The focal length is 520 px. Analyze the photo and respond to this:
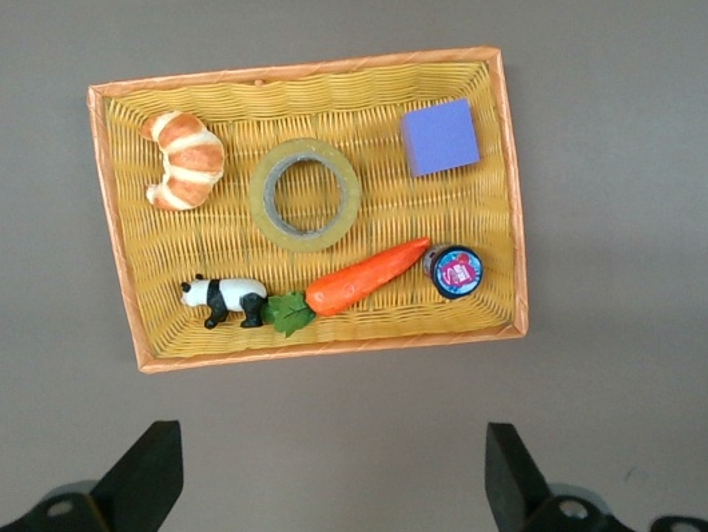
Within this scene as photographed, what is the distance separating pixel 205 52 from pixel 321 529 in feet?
1.794

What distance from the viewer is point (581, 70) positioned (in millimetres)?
541

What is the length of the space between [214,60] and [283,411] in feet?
1.275

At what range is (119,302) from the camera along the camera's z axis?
1.891ft

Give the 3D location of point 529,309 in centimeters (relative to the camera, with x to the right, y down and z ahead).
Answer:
(19.5, 4.8, 57.2)

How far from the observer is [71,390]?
1.928ft

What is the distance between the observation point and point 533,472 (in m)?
0.120

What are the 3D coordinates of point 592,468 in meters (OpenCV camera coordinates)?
(0.275, 0.234, 0.591)

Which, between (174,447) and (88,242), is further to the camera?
(88,242)

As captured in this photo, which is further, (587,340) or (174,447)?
(587,340)

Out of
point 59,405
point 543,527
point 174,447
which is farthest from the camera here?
point 59,405

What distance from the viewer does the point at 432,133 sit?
487mm

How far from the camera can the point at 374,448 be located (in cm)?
59.1

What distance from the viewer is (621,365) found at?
0.577m

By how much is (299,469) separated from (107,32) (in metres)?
0.520

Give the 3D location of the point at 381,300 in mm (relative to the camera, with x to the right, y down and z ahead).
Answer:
(30, 37, 566)

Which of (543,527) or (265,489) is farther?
(265,489)

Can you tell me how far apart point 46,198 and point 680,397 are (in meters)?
0.742

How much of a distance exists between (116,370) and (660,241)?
2.041 ft

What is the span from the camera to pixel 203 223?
0.562m

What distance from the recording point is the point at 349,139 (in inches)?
21.73

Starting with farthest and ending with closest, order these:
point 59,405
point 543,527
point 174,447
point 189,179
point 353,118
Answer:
point 59,405 → point 353,118 → point 189,179 → point 174,447 → point 543,527

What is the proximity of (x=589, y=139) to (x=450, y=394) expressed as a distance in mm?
319
